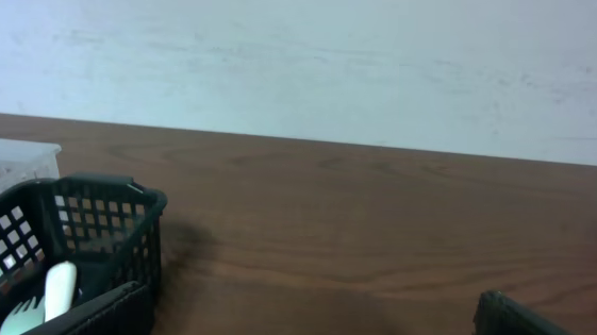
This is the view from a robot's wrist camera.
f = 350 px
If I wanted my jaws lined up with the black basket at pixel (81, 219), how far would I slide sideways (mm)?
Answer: left 206 mm
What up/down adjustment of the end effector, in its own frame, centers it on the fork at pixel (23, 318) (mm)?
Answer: down 124 mm
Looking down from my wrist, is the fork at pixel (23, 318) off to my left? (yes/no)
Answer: yes
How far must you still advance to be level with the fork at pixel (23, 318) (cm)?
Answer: 12 cm
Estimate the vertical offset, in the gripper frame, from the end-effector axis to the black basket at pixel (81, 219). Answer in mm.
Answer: down 81 mm
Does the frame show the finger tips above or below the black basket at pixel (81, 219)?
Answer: below
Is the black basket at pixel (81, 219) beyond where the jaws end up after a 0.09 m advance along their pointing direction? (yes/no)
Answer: yes
